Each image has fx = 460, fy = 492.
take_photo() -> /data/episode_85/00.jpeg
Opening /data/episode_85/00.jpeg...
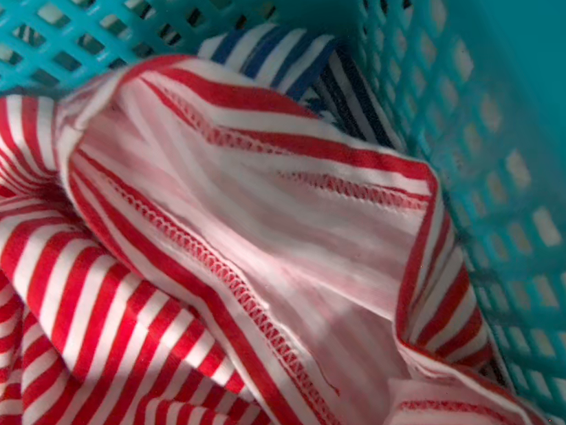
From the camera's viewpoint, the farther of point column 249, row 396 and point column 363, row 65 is point column 363, row 65.
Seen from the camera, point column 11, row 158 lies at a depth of 15.3 centimetres.
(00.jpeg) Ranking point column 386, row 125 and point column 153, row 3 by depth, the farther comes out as point column 386, row 125.
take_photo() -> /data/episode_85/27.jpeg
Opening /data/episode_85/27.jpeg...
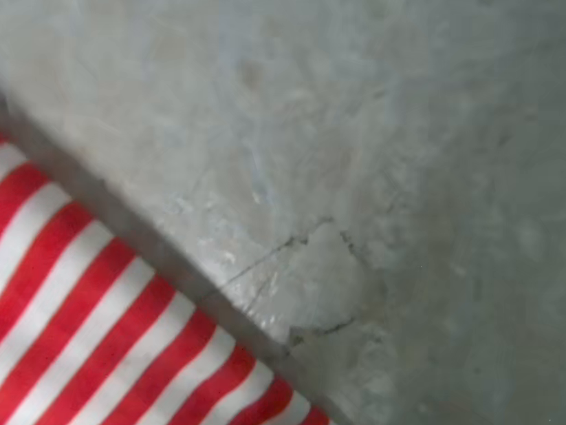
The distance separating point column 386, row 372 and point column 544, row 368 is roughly 2.7 centimetres.
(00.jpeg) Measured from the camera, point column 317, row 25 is 15.6 centimetres away.
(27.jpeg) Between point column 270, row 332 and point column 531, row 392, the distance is 4.8 centimetres.
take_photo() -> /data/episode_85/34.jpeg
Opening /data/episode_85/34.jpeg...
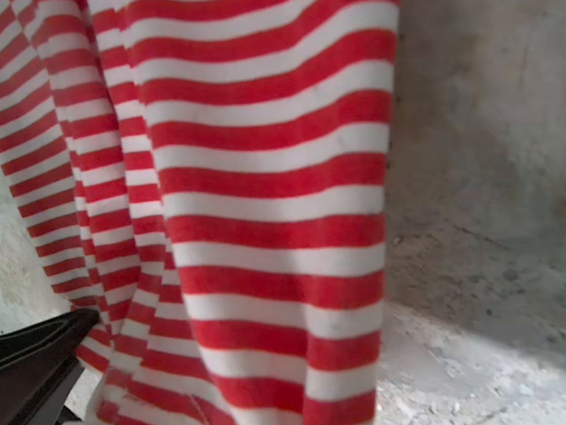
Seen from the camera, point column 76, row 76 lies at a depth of 15.0 centimetres.
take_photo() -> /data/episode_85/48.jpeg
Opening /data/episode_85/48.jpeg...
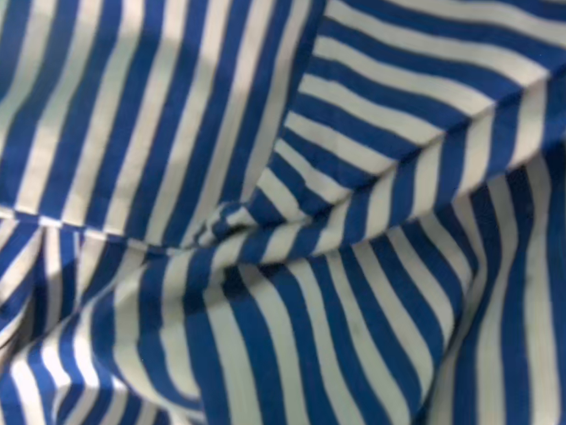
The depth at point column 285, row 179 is 10.3 centimetres.
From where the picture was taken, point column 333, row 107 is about 10.2 centimetres away.
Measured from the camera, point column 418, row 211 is 9.5 centimetres away.
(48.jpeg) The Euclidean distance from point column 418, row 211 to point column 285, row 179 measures 2.9 centimetres.
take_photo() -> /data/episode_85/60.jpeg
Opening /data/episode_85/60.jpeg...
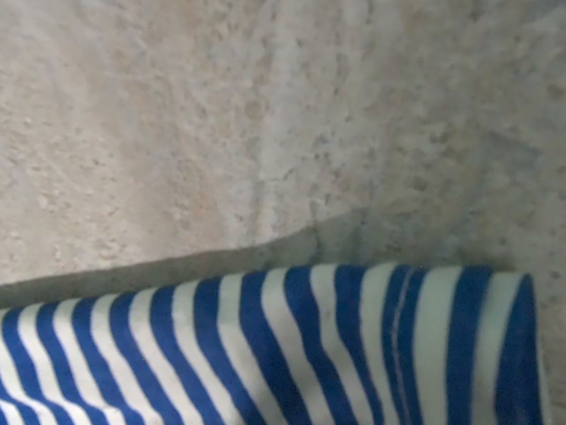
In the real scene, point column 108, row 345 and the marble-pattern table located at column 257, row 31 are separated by 6.6 centimetres, point to point.
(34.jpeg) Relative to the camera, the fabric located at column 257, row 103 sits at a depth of 10.3 centimetres.
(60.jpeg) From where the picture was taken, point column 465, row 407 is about 7.5 centimetres away.
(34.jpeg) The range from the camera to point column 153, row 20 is 11.1 centimetres.
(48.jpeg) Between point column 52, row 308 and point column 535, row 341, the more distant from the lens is point column 52, row 308.
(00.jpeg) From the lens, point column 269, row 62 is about 14.3 centimetres away.
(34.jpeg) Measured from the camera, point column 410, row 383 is 12.5 centimetres away.
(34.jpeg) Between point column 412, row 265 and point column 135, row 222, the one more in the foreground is point column 412, row 265.
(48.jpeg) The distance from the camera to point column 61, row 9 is 11.0 centimetres.
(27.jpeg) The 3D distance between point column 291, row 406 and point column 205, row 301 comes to 2.5 centimetres.
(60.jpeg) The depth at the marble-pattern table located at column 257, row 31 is 7.5 centimetres.
